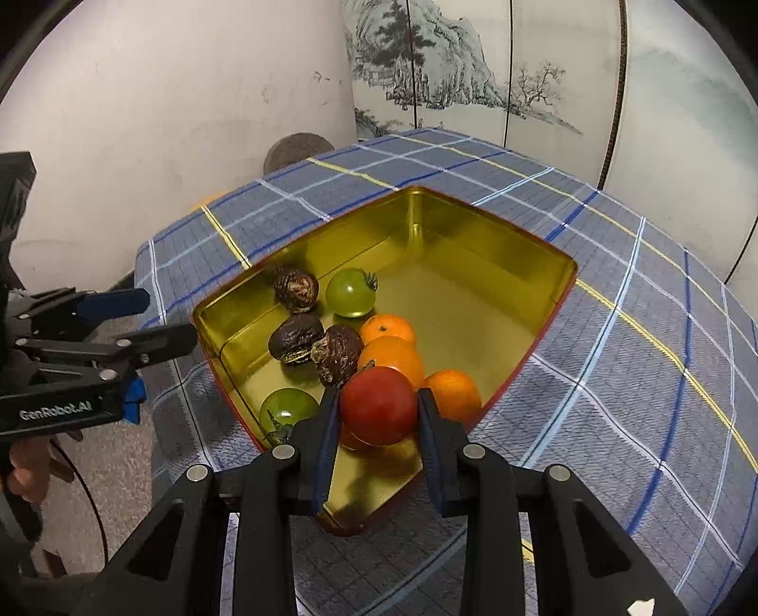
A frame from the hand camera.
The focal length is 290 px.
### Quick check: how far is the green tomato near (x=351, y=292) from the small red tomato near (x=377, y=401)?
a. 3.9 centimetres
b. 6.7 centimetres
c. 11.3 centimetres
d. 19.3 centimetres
c.

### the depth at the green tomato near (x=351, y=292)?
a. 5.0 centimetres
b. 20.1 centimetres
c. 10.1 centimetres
b.

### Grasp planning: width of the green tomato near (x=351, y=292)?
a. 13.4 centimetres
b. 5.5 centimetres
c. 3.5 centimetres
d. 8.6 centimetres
c.

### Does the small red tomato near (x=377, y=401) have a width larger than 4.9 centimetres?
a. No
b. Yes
a.

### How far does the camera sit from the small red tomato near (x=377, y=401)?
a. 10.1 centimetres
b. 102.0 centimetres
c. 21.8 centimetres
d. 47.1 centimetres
a.

